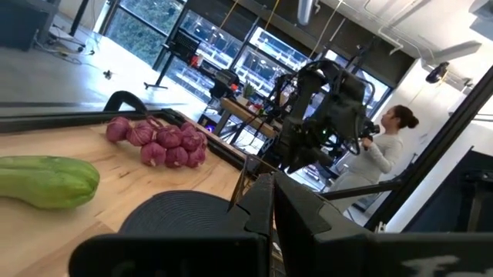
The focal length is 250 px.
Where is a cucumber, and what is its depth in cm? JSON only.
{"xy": [54, 181], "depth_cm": 26.9}
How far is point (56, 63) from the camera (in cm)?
317.1
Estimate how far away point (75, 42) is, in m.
4.049
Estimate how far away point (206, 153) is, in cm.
74.2
